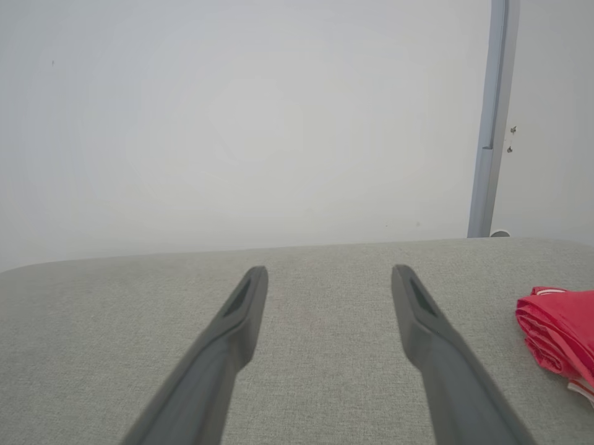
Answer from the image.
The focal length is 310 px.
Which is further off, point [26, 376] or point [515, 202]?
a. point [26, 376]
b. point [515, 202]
b
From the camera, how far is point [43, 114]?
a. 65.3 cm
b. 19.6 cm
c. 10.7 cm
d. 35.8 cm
a
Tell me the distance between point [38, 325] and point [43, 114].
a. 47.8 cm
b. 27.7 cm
a
